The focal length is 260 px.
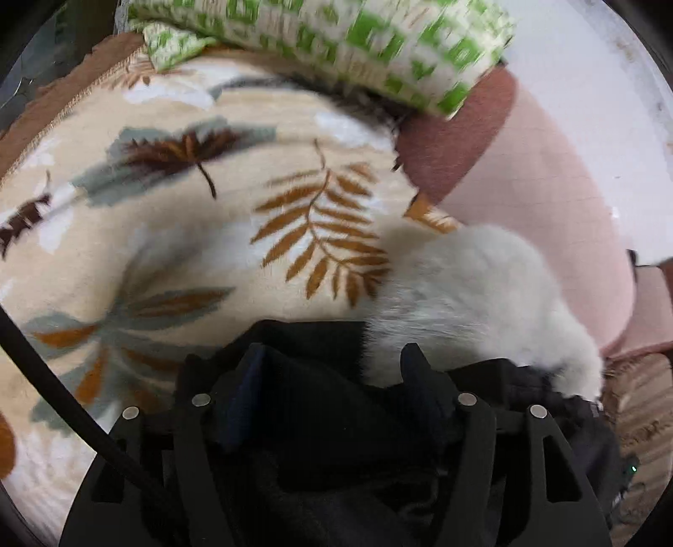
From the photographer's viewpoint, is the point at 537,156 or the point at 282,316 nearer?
the point at 282,316

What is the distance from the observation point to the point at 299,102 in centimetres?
22.0

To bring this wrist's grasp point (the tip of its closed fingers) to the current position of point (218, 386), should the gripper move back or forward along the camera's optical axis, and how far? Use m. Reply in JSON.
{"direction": "back", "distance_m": 0.052}

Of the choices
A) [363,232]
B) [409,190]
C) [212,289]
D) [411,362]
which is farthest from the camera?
[409,190]

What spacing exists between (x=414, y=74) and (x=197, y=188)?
0.193 meters

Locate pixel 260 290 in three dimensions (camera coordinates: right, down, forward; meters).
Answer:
(-0.048, 0.006, 0.163)

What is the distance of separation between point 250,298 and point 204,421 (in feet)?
0.334

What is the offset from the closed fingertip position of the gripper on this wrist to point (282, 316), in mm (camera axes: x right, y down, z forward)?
(-34, -12, 33)

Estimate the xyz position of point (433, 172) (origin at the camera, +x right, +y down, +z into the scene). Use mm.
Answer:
(124, -137, 291)

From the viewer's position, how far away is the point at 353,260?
0.205m

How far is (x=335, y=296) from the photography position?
0.610 feet

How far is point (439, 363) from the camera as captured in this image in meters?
0.126

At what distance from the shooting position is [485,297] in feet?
0.421

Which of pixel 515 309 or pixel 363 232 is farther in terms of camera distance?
pixel 363 232

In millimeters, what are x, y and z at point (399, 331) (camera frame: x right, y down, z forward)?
(37, 28, 142)

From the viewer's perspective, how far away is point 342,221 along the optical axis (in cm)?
21.1

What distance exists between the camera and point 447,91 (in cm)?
15.4

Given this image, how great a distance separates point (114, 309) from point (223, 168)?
0.130m

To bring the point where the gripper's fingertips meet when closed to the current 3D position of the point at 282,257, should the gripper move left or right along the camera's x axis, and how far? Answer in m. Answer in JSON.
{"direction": "left", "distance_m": 0.037}

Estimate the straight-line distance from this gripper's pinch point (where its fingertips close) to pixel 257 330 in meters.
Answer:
0.047

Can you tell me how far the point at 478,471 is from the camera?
1.65 inches

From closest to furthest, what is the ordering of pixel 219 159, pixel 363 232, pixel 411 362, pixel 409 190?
1. pixel 411 362
2. pixel 219 159
3. pixel 363 232
4. pixel 409 190

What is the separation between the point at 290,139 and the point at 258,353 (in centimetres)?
18.5

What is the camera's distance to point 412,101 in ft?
0.619

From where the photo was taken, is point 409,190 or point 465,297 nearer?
point 465,297

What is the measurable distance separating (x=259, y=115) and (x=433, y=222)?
218mm

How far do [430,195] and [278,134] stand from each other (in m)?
0.204
